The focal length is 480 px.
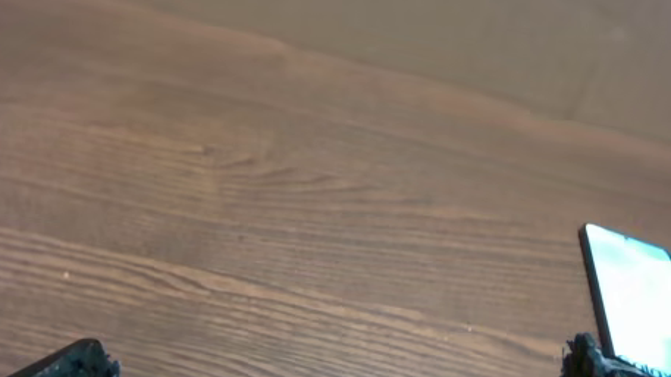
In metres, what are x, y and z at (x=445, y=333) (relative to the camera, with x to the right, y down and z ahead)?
(0.068, 0.090, 0.290)

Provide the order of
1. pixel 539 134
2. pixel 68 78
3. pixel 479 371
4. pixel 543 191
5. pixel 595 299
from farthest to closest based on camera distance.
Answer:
pixel 539 134, pixel 543 191, pixel 68 78, pixel 595 299, pixel 479 371

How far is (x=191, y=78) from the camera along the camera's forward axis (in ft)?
1.516

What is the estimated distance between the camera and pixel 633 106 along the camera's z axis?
59.7 cm

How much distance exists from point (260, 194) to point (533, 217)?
0.774ft

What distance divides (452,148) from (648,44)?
11.61 inches

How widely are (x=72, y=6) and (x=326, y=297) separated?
452 millimetres

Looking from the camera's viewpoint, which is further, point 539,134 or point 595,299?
point 539,134

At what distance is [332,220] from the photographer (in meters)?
0.347

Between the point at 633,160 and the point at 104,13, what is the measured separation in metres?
0.627

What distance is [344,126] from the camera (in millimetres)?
456

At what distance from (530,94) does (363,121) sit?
25.6 cm

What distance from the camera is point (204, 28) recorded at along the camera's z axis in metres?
0.561

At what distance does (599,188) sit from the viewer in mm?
479

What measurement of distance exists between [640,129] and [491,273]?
1.378ft

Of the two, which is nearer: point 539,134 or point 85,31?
point 85,31

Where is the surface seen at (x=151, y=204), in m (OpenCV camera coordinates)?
(-0.122, 0.011, 0.319)

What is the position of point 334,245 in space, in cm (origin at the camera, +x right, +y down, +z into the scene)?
(-0.1, 4.0, 32.8)

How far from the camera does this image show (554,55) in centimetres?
56.8

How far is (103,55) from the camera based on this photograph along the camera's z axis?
0.459 m

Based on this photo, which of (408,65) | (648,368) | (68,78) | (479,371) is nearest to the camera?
(479,371)

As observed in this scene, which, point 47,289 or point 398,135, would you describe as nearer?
point 47,289

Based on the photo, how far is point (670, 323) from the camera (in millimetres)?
330
